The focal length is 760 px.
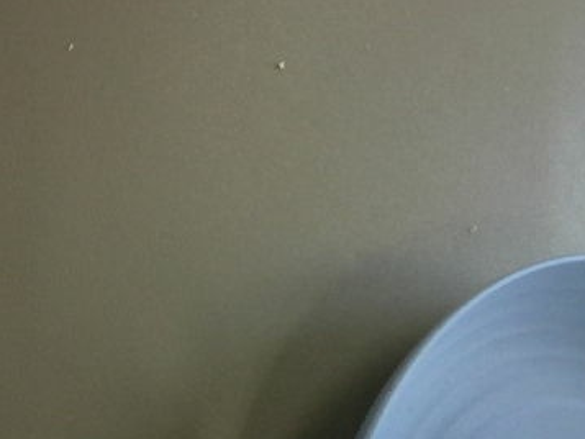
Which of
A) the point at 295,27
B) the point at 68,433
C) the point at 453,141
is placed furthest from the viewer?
the point at 453,141

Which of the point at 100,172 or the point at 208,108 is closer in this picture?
the point at 100,172

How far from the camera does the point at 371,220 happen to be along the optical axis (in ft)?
0.816

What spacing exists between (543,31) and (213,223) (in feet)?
0.534

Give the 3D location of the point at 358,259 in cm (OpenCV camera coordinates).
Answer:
(2.1, 1.3, 24.3)

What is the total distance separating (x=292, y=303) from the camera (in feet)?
0.748

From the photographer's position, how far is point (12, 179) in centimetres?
19.4

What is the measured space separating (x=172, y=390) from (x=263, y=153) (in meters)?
0.077

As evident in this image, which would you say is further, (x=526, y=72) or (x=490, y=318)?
(x=526, y=72)

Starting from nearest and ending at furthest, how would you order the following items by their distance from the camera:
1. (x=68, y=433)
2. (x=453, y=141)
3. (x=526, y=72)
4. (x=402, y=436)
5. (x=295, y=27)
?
(x=68, y=433), (x=402, y=436), (x=295, y=27), (x=453, y=141), (x=526, y=72)

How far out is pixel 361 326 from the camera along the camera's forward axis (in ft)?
0.781

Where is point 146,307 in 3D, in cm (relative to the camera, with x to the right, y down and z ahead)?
(-4.0, 2.4, 20.5)

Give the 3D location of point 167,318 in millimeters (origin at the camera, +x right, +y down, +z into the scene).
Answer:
(-34, 27, 208)

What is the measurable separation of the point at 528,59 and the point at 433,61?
46 mm

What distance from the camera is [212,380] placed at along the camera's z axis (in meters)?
0.210

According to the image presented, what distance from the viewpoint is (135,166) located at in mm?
213

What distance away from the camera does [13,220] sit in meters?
0.192

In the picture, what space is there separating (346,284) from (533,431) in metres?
0.082

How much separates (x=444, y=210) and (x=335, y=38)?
6.8cm

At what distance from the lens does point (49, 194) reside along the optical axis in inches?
7.82

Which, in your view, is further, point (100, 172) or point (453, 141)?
point (453, 141)

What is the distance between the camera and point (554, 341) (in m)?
0.259

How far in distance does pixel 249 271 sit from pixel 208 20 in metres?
0.077
